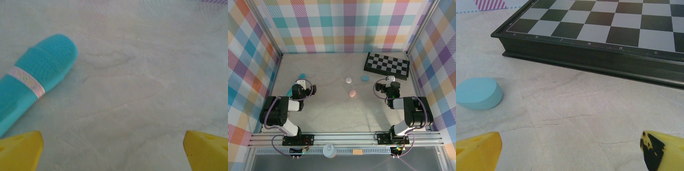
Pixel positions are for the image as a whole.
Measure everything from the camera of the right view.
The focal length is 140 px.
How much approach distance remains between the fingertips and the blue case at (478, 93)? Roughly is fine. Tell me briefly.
Around 8 centimetres to go.
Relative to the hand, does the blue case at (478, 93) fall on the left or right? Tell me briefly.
For the blue case at (478, 93), it's left.
